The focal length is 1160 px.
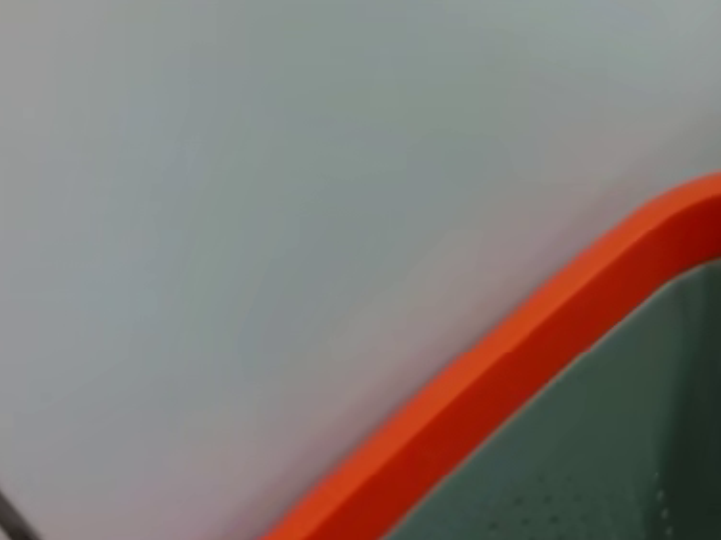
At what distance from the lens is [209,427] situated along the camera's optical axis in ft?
0.911

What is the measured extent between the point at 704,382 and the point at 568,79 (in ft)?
0.345

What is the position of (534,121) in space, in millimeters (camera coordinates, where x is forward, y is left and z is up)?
(311, -46, 39)

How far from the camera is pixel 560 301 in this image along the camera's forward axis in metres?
0.304

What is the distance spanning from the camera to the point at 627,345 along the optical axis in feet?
1.074

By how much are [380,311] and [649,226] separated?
3.04 inches

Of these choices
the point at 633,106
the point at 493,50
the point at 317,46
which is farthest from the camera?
the point at 633,106

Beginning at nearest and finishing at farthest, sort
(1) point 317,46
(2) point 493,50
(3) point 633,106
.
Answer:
(1) point 317,46 < (2) point 493,50 < (3) point 633,106

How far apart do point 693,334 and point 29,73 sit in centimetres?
20.5

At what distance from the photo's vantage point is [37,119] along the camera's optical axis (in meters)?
0.223

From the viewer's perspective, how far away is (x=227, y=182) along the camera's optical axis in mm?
255

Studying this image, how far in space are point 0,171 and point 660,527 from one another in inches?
9.93

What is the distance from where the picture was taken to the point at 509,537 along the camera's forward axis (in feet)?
1.077

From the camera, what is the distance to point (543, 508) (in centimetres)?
33.3

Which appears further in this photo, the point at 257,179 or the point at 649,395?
the point at 649,395

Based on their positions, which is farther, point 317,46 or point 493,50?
point 493,50

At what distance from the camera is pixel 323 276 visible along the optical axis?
0.283 metres

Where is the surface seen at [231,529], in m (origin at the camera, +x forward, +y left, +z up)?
(0.295, 0.033, -0.066)

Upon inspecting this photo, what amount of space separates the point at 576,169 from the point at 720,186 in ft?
0.129

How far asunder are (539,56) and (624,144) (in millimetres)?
52

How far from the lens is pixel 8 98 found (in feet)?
0.714

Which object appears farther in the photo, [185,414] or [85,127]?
[185,414]

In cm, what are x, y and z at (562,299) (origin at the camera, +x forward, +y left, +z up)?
(30.4, -5.3, -0.8)
